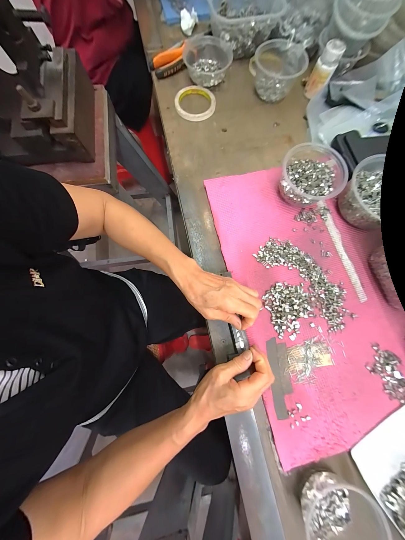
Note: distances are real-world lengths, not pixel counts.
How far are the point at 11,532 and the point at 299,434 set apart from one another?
352 millimetres

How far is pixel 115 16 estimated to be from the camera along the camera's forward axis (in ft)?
1.738

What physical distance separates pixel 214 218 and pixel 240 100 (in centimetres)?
33.8

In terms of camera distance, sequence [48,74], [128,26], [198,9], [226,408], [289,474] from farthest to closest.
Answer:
[128,26] → [198,9] → [48,74] → [289,474] → [226,408]

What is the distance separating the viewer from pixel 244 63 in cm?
46.6

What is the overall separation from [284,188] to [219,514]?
1042mm

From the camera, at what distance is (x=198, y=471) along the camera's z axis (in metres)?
0.412

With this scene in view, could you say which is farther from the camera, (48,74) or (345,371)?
(48,74)

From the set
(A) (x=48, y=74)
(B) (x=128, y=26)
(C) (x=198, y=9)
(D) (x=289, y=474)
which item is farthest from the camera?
(B) (x=128, y=26)

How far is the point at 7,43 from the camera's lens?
0.965 feet

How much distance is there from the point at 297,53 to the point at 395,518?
923 millimetres

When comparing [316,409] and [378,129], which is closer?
[316,409]

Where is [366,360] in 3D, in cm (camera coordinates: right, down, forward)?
(28.5, 15.8, 30.4)

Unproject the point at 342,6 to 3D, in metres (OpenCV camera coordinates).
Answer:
(0.286, -0.536, 0.356)

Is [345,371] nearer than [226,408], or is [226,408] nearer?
[226,408]

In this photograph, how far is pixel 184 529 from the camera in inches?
13.27

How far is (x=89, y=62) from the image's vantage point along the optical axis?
1.832ft

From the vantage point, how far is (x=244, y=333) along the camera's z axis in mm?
296

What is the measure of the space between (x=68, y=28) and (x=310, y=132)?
78.8 centimetres

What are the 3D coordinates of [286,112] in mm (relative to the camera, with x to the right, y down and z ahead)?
(205, -387, 430)

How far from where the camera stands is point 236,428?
28.7 centimetres

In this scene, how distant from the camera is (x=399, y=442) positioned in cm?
28.1
